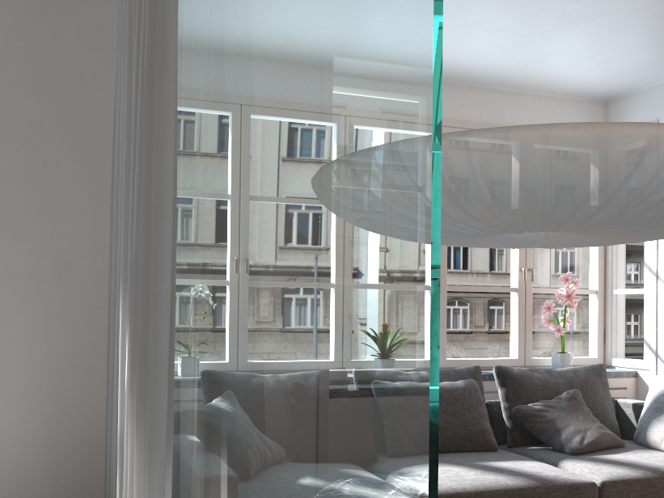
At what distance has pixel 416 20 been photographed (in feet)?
2.05

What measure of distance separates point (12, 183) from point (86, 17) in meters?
0.83

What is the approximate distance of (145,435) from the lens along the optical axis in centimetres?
153

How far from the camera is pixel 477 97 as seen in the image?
16.7 ft

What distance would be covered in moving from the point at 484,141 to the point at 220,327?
0.79 m

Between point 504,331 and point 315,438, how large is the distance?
5299 centimetres

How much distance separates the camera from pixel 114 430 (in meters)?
2.28

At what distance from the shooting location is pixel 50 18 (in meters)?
3.23

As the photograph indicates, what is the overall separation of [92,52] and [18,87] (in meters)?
0.36

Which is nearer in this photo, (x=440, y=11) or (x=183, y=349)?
(x=440, y=11)

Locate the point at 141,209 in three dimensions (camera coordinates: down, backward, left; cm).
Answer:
(-9, -160, 42)

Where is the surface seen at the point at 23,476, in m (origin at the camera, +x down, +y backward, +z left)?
(0.99, -3.03, 1.35)

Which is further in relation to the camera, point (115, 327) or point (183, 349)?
point (115, 327)

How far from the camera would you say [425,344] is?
22.8 inches

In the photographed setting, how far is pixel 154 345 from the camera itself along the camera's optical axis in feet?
5.10

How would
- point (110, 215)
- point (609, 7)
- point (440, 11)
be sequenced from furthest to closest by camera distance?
point (609, 7)
point (110, 215)
point (440, 11)

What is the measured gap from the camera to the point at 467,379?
4.14 meters

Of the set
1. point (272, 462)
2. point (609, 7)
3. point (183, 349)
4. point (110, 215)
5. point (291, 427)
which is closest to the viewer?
point (291, 427)

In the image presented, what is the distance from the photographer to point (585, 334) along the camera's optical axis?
50.8 meters

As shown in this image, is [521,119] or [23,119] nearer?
[23,119]

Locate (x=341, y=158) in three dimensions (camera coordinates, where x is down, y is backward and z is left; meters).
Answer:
(-0.10, -0.78, -0.01)

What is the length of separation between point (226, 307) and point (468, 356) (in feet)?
172

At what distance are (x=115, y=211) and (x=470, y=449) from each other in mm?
2299
